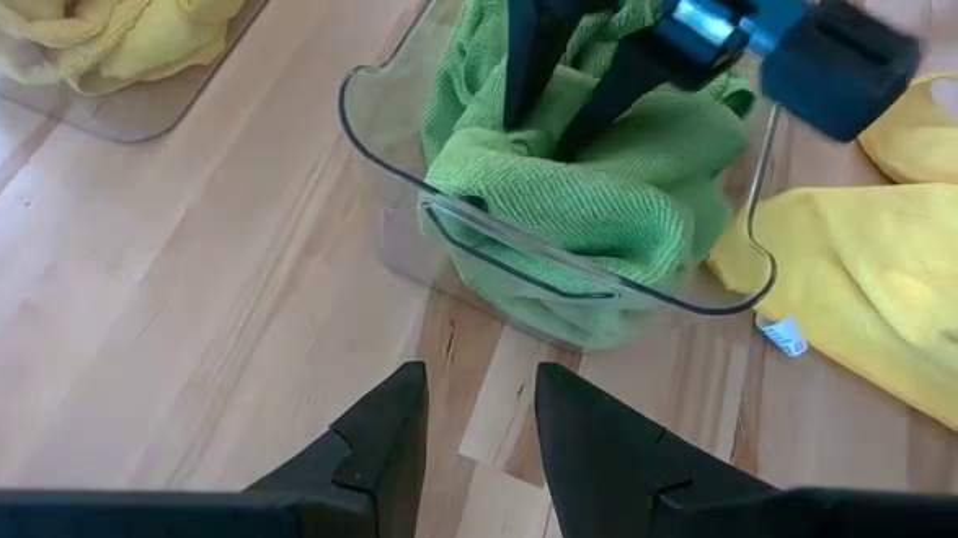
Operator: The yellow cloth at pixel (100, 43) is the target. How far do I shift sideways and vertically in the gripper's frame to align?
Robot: It's 17.6 centimetres left and 8.6 centimetres up.
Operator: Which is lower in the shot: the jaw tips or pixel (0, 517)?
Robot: Pixel (0, 517) is lower in the shot.
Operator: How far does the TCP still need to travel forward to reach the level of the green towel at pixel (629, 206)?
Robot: About 7.5 centimetres.
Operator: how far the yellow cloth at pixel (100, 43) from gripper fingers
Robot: 26.9 centimetres.
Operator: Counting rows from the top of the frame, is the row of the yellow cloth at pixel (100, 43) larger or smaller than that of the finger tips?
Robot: The row number is smaller for the yellow cloth at pixel (100, 43).
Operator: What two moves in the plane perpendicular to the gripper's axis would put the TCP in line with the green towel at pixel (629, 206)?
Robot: It's 5.1 centimetres right and 2.5 centimetres up.
